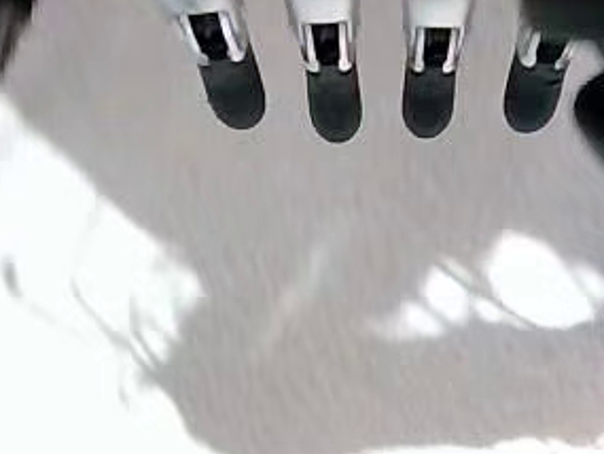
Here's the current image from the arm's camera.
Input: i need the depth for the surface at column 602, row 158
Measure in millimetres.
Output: 70 mm
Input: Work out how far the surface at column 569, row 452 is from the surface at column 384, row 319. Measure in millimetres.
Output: 117 mm
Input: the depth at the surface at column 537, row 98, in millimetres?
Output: 189 mm
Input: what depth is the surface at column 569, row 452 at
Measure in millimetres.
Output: 316 mm
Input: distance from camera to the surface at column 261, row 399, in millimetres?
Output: 330 mm
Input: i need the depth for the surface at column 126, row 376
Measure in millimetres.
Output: 339 mm
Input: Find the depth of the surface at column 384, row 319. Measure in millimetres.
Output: 316 mm
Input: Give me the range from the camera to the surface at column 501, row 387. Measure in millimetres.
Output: 315 mm
